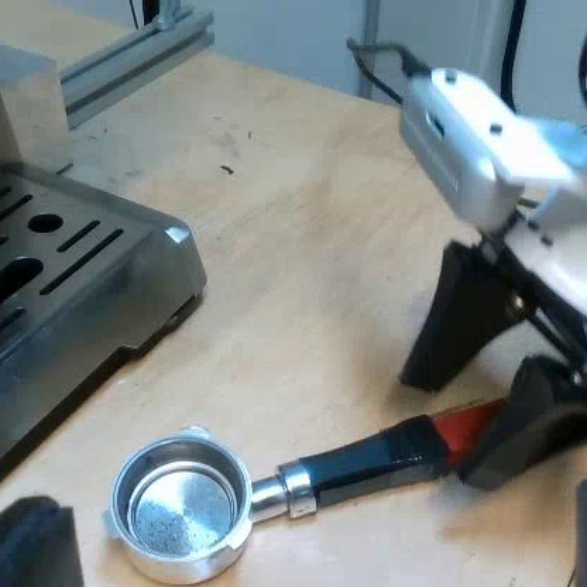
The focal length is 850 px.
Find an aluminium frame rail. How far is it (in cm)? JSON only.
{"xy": [130, 57], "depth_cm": 71.2}
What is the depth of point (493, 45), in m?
1.356
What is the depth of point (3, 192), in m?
0.502
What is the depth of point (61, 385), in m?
0.423
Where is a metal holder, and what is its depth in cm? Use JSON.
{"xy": [181, 508], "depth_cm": 38.7}
